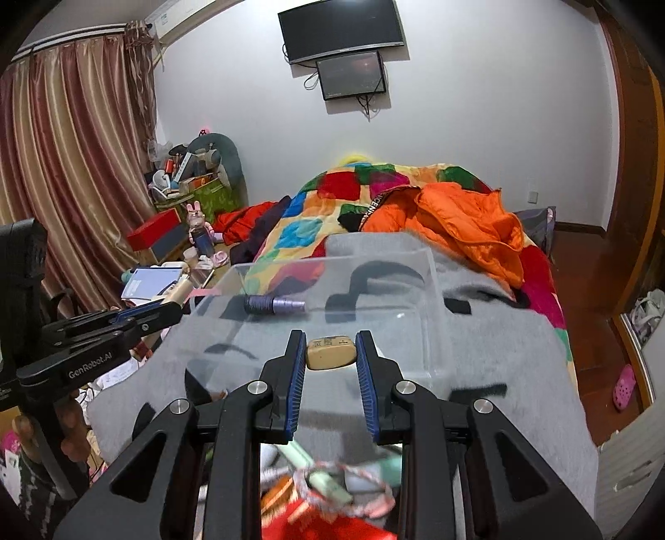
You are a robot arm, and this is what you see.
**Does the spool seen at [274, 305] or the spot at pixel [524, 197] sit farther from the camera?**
spot at pixel [524, 197]

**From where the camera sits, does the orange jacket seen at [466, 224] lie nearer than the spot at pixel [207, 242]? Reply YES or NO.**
YES

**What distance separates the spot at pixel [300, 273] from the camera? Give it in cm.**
31.7

